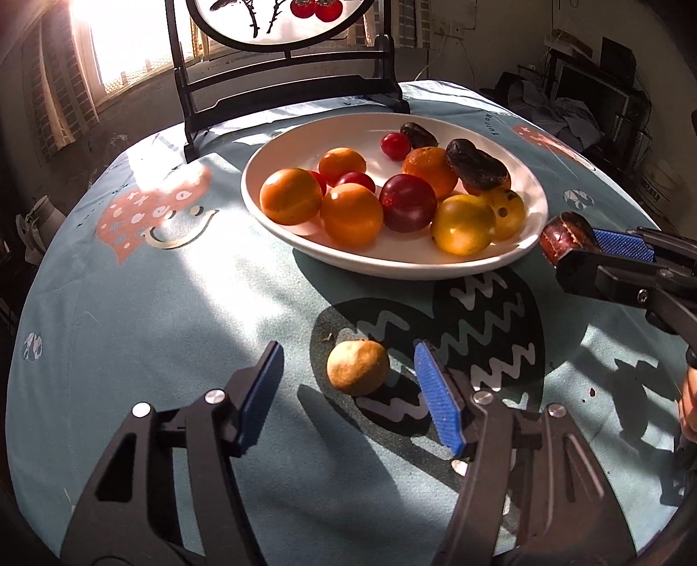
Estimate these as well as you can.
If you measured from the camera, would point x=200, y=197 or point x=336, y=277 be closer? point x=336, y=277
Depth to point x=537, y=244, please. about 17.9 centimetres
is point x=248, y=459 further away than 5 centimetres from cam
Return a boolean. true
